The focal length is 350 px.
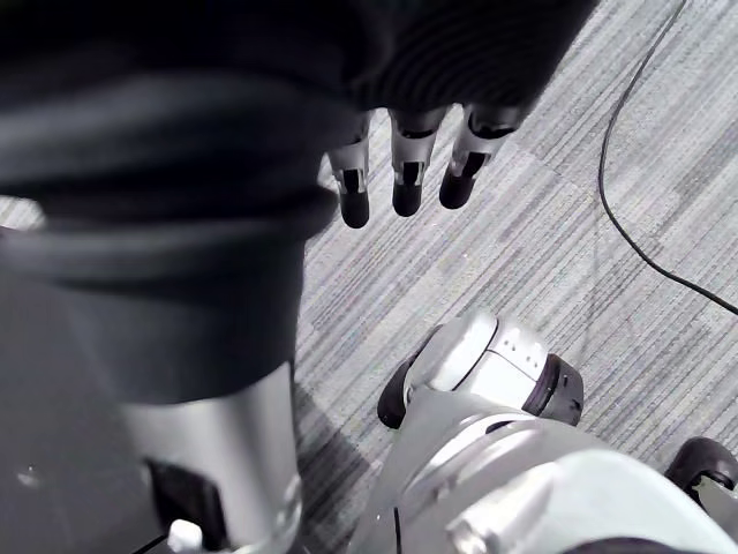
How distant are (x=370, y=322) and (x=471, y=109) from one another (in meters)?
0.55

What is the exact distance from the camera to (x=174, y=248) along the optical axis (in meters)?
0.05

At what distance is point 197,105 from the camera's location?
4.6 centimetres

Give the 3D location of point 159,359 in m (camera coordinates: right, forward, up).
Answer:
(-0.037, 0.064, -0.013)

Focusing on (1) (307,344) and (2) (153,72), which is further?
(1) (307,344)

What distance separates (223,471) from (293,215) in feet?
0.19

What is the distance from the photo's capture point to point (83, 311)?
0.195 feet

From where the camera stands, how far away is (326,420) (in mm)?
630

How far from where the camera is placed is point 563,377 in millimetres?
354

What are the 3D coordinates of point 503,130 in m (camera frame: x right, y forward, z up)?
(0.046, 0.113, 0.052)

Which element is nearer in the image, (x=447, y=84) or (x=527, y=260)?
(x=447, y=84)

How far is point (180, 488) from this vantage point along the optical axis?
76 millimetres

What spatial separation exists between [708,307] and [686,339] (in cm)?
6.6

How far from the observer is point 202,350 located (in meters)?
0.07

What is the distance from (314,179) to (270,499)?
0.238 ft

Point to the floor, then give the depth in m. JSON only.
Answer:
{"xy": [554, 231], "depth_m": 0.619}

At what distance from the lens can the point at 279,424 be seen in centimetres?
8.0

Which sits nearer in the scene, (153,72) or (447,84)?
(153,72)
